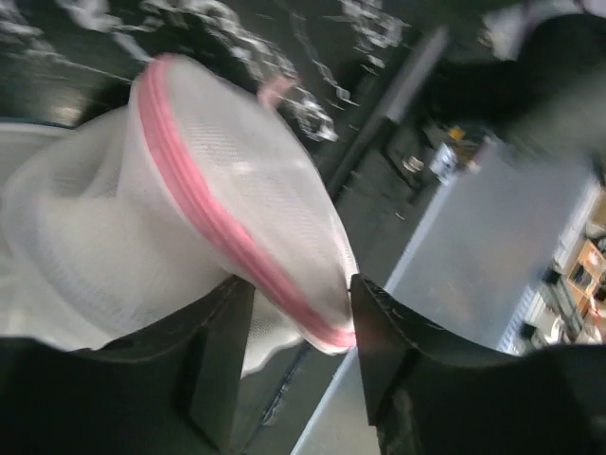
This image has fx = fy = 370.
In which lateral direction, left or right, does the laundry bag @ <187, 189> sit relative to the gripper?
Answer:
Left.
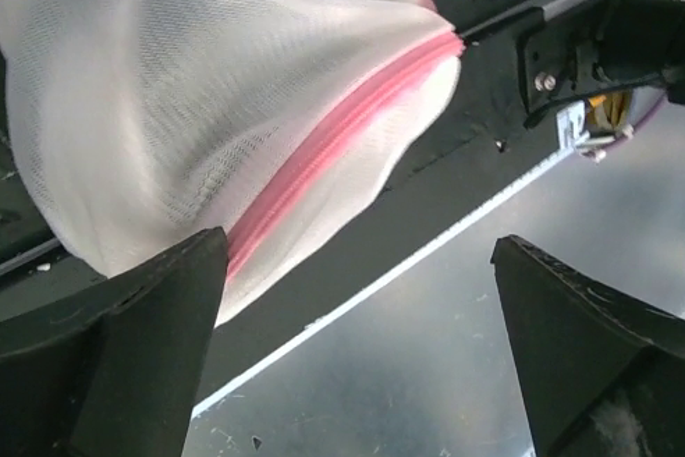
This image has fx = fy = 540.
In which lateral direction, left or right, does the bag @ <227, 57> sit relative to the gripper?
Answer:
Left.
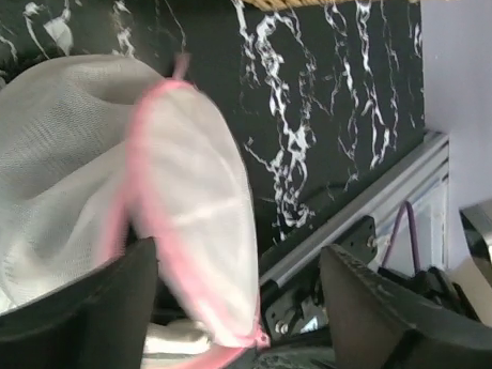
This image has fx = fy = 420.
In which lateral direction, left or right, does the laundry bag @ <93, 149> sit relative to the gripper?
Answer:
Left.
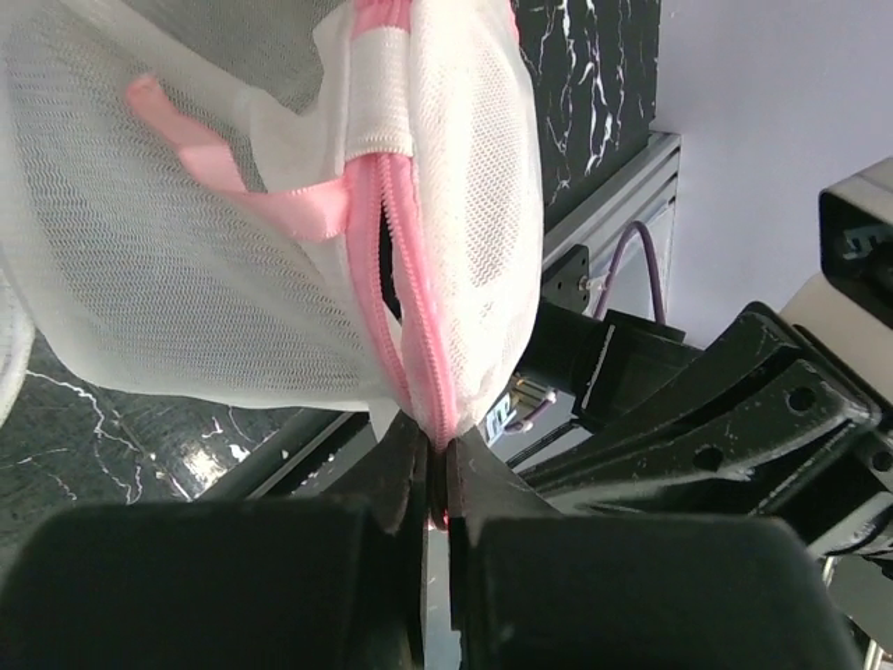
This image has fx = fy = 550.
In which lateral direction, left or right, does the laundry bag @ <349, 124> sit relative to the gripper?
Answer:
Left.
